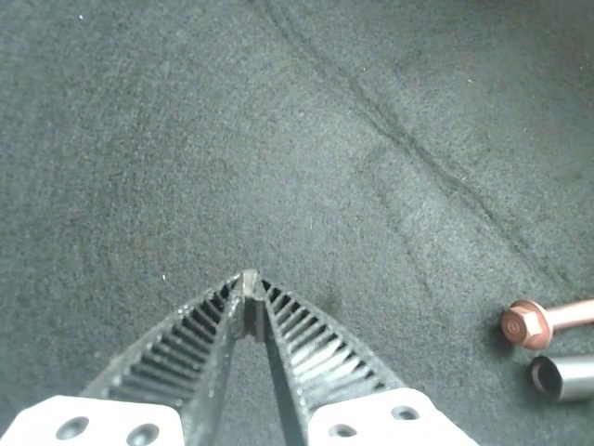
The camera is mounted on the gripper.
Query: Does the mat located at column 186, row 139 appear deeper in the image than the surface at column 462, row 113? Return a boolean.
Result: False
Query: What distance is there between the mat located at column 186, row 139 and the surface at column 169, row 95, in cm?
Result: 2.2
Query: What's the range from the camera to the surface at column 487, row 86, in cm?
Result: 22.3
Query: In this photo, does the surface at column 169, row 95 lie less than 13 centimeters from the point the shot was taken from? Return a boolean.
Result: False
